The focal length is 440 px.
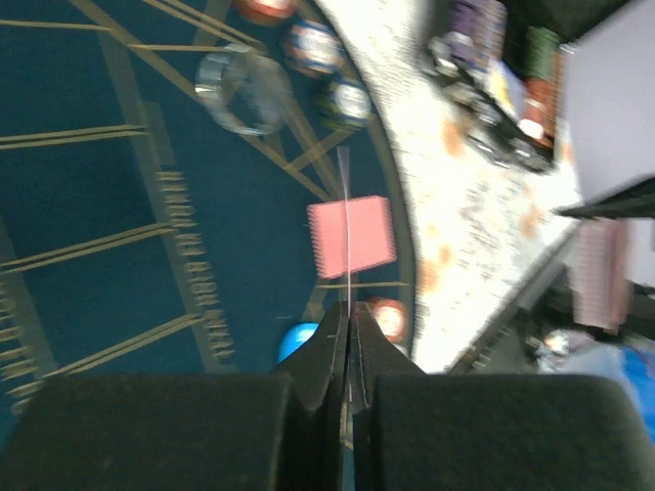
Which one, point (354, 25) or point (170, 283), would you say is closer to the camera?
point (170, 283)

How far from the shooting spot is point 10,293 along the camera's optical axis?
0.238 meters

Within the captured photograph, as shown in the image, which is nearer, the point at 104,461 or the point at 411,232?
the point at 104,461

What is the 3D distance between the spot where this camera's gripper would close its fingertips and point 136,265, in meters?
0.181

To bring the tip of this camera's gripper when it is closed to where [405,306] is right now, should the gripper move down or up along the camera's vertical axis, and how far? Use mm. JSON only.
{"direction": "down", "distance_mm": 42}

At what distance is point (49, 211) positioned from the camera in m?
0.251

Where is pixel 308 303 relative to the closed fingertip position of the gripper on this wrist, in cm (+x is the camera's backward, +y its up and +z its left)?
(-21.6, -2.7, 2.3)

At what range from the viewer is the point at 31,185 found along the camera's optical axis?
246 millimetres

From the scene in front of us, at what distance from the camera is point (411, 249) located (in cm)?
45.6

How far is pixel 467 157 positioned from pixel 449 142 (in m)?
0.040

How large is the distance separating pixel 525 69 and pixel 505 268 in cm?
28.5

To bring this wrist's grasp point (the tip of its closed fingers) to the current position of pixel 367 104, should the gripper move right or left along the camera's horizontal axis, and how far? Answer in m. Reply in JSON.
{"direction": "right", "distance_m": 0.031}

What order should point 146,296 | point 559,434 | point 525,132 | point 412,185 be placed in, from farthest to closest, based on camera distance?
point 525,132 > point 412,185 > point 146,296 > point 559,434

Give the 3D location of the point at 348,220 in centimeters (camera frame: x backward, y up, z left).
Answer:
(-39.7, 2.3, -2.0)

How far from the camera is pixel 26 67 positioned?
24.7 centimetres

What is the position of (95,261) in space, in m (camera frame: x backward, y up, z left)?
(-0.264, -0.009, 0.134)

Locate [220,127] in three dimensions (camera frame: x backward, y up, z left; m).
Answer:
(-0.320, 0.084, 0.076)

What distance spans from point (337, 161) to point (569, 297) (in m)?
0.475

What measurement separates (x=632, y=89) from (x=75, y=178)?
0.843m

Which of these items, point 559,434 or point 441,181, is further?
point 441,181

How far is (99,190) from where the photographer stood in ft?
0.879

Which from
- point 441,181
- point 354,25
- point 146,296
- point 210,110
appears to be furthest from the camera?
point 441,181

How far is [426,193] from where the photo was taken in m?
0.484

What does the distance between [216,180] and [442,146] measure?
0.294m

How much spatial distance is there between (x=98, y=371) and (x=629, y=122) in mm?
873

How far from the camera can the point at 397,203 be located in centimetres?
44.2

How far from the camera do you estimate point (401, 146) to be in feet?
1.502
